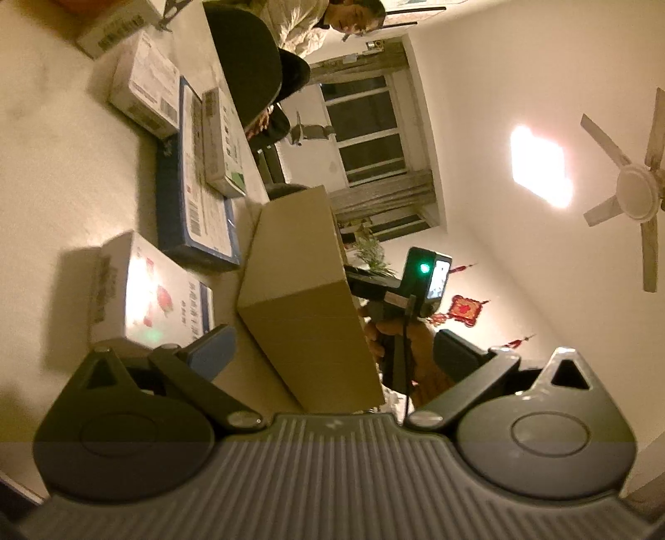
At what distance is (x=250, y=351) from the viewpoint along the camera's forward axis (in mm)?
301

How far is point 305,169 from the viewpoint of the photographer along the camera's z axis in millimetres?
4661

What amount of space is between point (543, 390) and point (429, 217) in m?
5.052

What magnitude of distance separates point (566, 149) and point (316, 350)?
2.505 m

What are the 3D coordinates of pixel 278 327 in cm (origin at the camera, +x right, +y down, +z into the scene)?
(-5.6, 7.0, 30.5)

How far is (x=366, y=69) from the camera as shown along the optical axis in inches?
154.91

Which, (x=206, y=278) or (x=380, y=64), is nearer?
(x=206, y=278)

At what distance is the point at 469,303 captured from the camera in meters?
3.122

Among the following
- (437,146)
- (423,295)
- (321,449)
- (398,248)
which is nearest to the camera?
(321,449)

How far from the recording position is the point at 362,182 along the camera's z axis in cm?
503.8

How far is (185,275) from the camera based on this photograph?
17.6 cm

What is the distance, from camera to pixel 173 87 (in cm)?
20.6

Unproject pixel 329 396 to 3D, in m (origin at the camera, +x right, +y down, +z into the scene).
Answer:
(-0.006, 0.182, 0.380)

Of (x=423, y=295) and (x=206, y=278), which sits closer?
(x=206, y=278)

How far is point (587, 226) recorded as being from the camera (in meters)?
1.808

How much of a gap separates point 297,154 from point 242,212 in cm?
439.6

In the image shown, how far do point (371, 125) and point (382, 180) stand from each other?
3.085 ft
